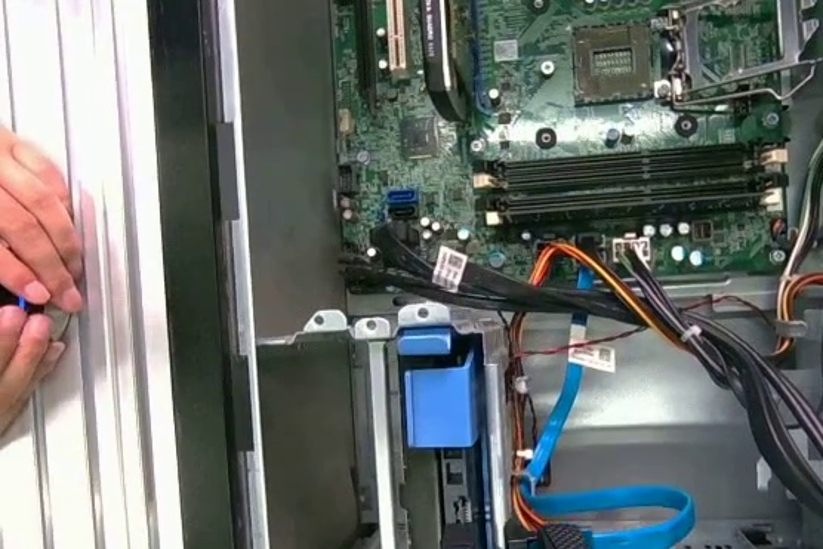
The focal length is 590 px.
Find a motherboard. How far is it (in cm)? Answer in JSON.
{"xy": [524, 107], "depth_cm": 32.8}
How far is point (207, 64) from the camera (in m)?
0.19
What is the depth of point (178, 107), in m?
0.19
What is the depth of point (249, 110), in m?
0.22
